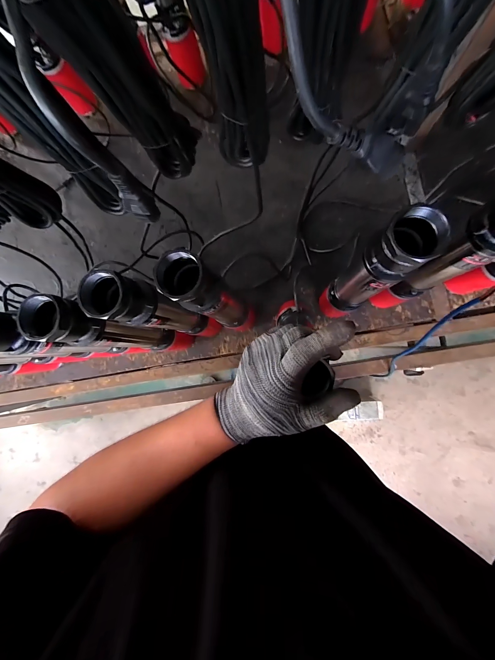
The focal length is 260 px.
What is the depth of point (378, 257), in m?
0.367
